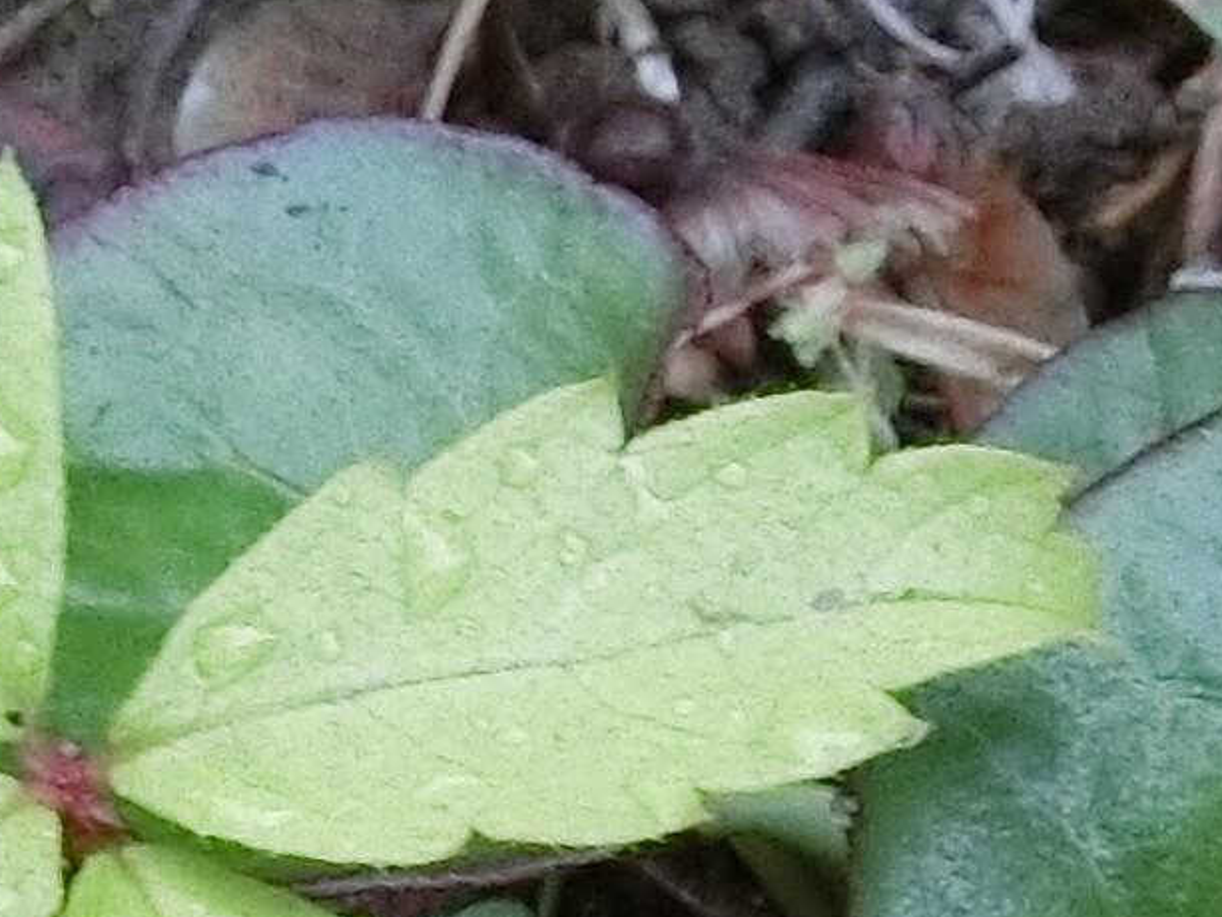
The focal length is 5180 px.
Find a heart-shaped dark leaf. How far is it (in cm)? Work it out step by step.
Location: (309, 345)
Endpoints: (70, 497), (589, 180)
Span in pixels = sqrt((589 - 70)^2 + (497 - 180)^2) = 608 px
Actual span: about 2.7 cm
Distance from the camera = focal length * actual span / span in pixels = 5180 * 2.7 / 608 = 23.0 cm
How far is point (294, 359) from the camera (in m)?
0.23
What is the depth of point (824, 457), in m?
0.21
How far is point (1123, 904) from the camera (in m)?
0.22
